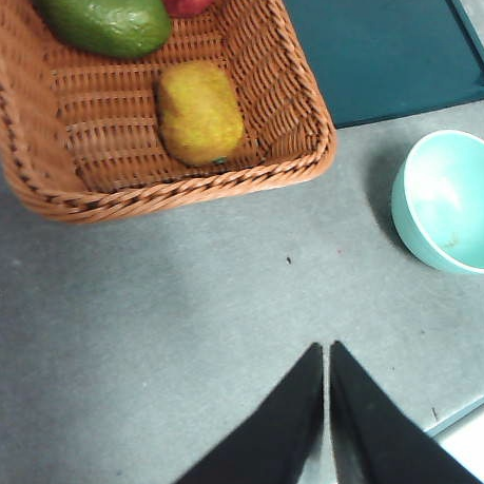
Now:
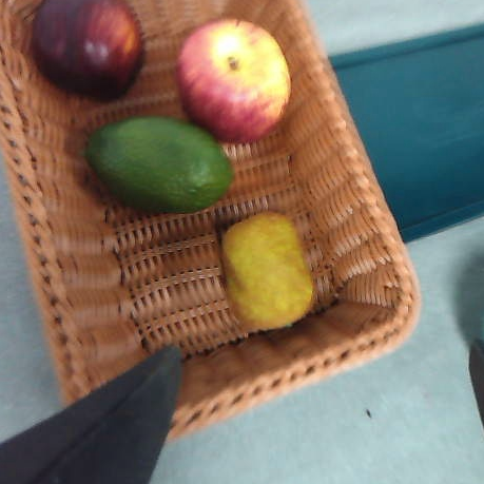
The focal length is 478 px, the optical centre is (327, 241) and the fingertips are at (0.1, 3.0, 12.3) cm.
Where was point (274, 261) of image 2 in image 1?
[209, 93]
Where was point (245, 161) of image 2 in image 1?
[182, 36]
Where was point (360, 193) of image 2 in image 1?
[286, 56]
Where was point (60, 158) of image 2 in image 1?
out of view
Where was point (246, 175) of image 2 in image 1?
[182, 47]
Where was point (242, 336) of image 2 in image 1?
[174, 178]
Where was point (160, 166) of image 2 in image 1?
out of view
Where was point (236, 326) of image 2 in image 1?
[169, 168]
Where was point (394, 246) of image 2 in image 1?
[316, 98]
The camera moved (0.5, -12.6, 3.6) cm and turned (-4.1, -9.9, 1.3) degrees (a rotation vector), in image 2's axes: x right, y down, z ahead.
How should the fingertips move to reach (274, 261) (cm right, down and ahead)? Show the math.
Same point in image 1: (209, 93)
Lens distortion: small
Corrected for the turn = (209, 93) rotated by (4.1, 9.9, -1.3) degrees = (288, 61)
Disparity in y = 61 - 261 = -200 px
Pixels from centre = 61 - 241 = -180 px
Depth = (focal length * move down - pixels from centre * move ahead) / disparity = (478 * (-12.6) - (-180) * 3.6) / (-200) = (-6022.8 - (-648)) / (-200) = -5374.8 / (-200) = 26.9 cm
Right of the camera = (x - centre x) * depth / focal length = (274 - 327) * 26.9 / 478 = -3.0 cm
Down from the camera = (y - centre y) * depth / focal length = (261 - 241) * 26.9 / 478 = 1.1 cm
Offset = (right, down, depth) - fingertips = (-3.0, 1.1, 26.9) - (0.1, 3.0, 12.3) = (-3.1, -1.9, 14.6) cm
Is that point where the fingertips would close? no
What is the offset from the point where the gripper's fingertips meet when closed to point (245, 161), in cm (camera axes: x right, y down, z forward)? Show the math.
Same point in image 1: (182, 36)
Lens distortion: small
Corrected for the turn = (182, 36) rotated by (4.1, 9.9, -1.3) degrees = (260, 5)
Disparity in y = 5 - 161 = -156 px
Pixels from centre = 5 - 241 = -236 px
Depth = (focal length * move down - pixels from centre * move ahead) / disparity = (478 * (-12.6) - (-236) * 3.6) / (-156) = (-6022.8 - (-849.6)) / (-156) = -5173.2 / (-156) = 33.2 cm
Right of the camera = (x - centre x) * depth / focal length = (245 - 327) * 33.2 / 478 = -5.7 cm
Down from the camera = (y - centre y) * depth / focal length = (161 - 241) * 33.2 / 478 = -5.6 cm
Offset = (right, down, depth) - fingertips = (-5.7, -5.6, 33.2) - (0.1, 3.0, 12.3) = (-5.8, -8.6, 20.9) cm
Is that point where the fingertips would close? no
